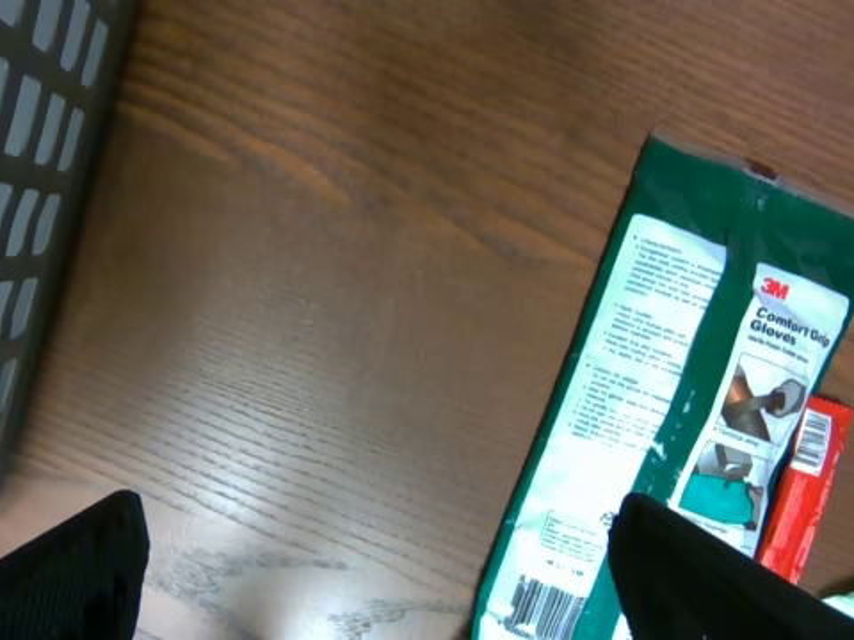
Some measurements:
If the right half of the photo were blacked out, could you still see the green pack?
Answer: no
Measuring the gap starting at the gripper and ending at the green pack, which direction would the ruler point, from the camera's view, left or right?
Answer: right
